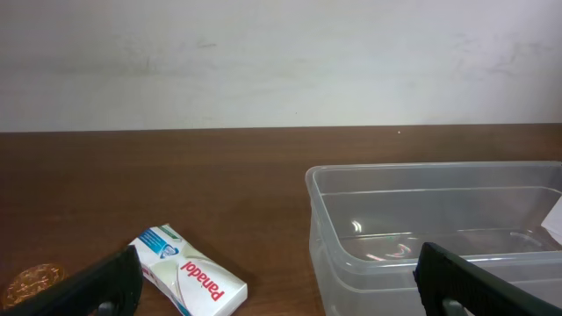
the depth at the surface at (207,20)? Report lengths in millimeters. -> 513
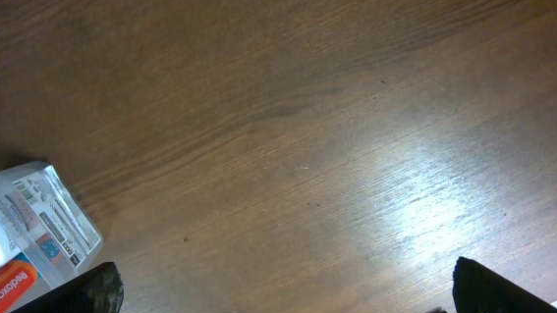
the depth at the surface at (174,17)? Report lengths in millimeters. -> 298
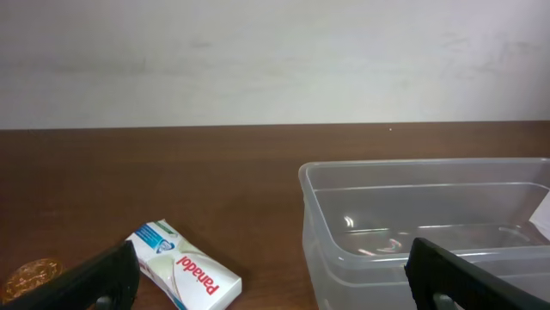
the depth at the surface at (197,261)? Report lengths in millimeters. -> 255
